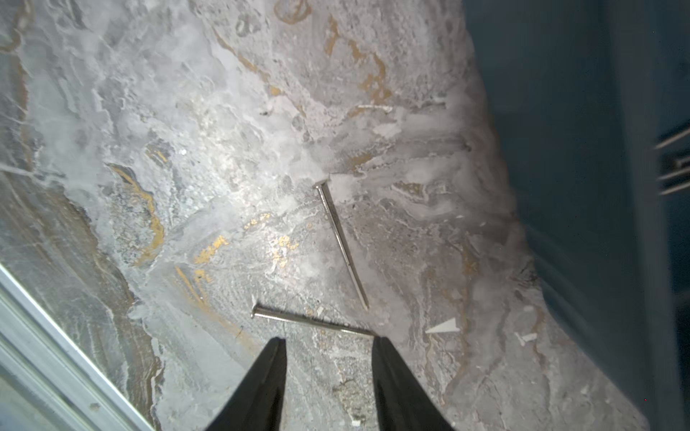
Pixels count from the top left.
Of point 450,198 and point 479,317, the lower depth value goes to point 450,198.
Measured from the camera, point 401,370 is 74mm away.
From the lens, point 188,269 is about 134mm away.
The camera sees point 99,333 at a depth of 150mm.
